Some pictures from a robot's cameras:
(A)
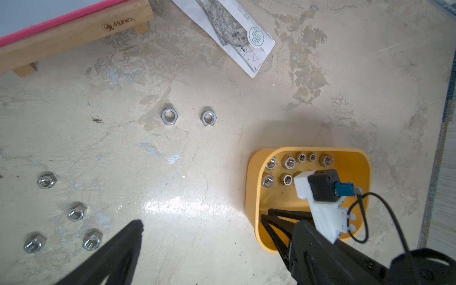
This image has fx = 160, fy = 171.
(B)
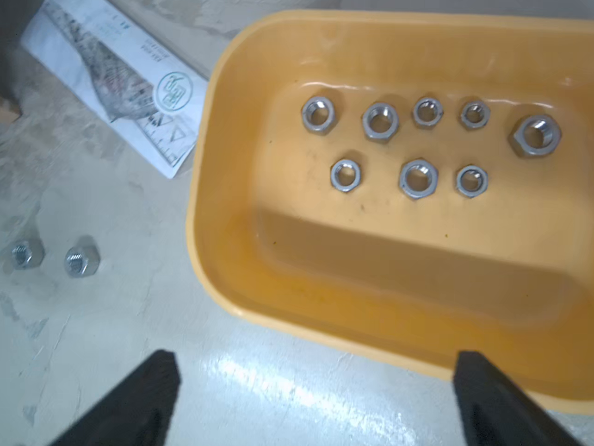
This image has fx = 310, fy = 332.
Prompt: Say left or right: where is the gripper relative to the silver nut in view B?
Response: left

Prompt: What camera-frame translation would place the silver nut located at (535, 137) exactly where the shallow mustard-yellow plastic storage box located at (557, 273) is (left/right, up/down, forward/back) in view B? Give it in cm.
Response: right 1.1, down 8.0, back 0.4

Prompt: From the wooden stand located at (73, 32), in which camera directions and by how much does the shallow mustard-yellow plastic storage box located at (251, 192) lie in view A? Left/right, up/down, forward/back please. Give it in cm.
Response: right 21.0, down 19.4, forward 10.1

